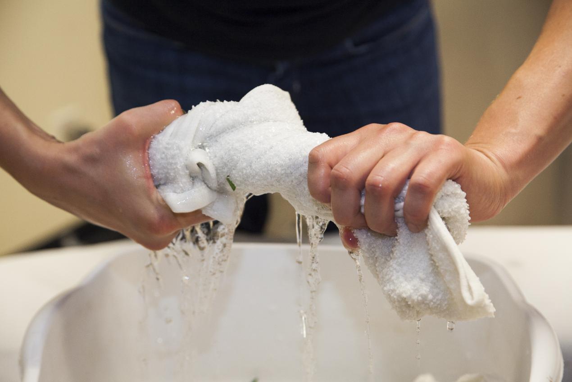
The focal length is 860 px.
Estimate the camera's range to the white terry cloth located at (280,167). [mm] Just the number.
457
